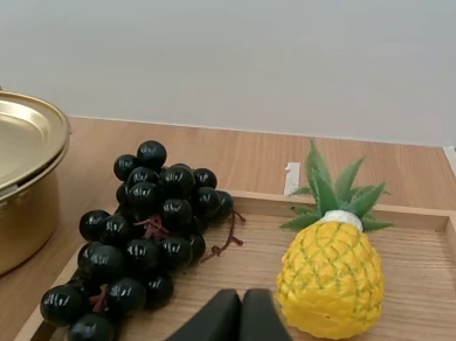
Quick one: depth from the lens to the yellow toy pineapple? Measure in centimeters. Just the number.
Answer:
23
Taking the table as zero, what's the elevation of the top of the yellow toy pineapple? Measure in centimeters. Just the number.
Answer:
7
